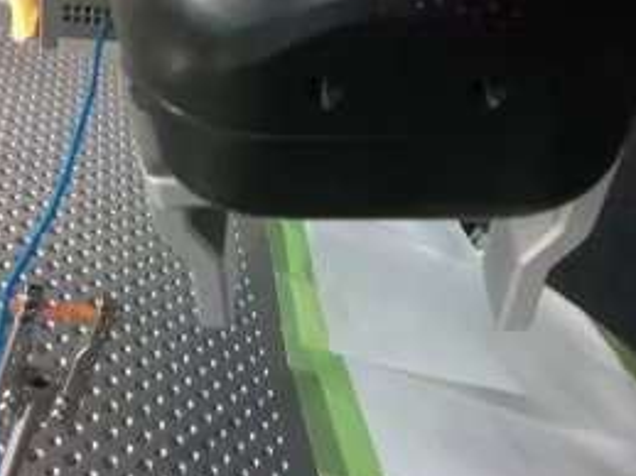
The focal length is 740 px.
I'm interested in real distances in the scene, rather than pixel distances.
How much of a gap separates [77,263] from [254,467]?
196 millimetres

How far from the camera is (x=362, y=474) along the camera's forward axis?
1.601 ft

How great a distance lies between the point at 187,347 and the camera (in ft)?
1.68

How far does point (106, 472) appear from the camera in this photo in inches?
15.93

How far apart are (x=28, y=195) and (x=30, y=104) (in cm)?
14.3

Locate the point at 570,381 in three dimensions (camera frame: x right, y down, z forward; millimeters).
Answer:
(244, 139, 720)

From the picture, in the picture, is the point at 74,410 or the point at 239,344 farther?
the point at 239,344

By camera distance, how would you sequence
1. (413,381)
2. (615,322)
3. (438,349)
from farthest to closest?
(615,322), (438,349), (413,381)

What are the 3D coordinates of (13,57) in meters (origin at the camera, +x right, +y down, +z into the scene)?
(-0.292, -0.173, 0.725)

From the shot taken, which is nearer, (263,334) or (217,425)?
(217,425)

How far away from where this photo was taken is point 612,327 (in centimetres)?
84.1

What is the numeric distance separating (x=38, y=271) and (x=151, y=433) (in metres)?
0.15

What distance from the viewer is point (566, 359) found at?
0.75 m

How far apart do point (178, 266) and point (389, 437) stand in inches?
8.16

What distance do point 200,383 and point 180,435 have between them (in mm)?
47

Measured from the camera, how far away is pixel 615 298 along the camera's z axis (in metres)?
0.84

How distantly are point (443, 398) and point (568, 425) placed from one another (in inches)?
5.34

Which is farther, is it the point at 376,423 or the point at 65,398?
the point at 376,423

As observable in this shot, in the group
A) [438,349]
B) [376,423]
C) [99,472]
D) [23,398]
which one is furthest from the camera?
[438,349]

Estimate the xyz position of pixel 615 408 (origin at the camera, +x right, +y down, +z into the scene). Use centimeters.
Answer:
(28.4, 16.3, 71.2)

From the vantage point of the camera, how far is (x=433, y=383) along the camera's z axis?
23.97 inches

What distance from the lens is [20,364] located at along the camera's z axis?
26.7 cm

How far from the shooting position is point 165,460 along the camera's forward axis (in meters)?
0.43
